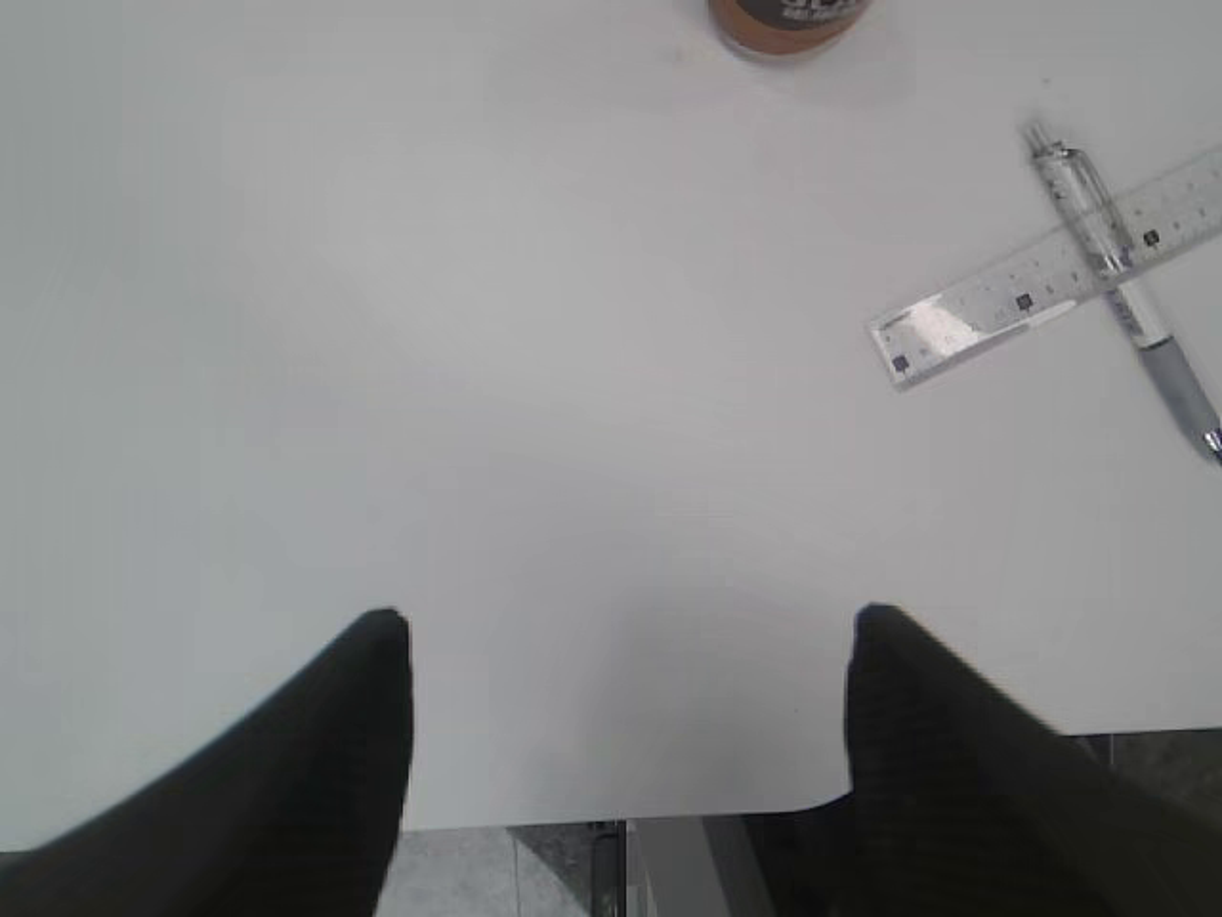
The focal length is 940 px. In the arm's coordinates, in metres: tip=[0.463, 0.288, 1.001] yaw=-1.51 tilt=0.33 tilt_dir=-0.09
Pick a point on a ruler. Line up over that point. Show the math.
Ruler: pixel (1032, 291)
Where the gripper would land: (590, 487)
Gap right in the picture ≈ 0.165 m
Gap up in the picture ≈ 0.074 m
Picture right, in the arm's axes = (cos(yaw), sin(yaw)) = (cos(-1.51), sin(-1.51)) = (0.061, -0.998)
Picture up, in the arm's axes = (-sin(yaw), cos(yaw)) = (0.998, 0.061)
Move = gap right * picture right + gap up * picture up = 0.165 * (0.061, -0.998) + 0.074 * (0.998, 0.061) = (0.084, -0.160) m
Goal = tip + move = (0.463, 0.288) + (0.084, -0.160) = (0.547, 0.128) m
Distance to move = sqrt(0.084^2 + (-0.160)^2) = 0.181 m
Already lined up (within 0.02 m)? 0.181 >= 0.02, so no
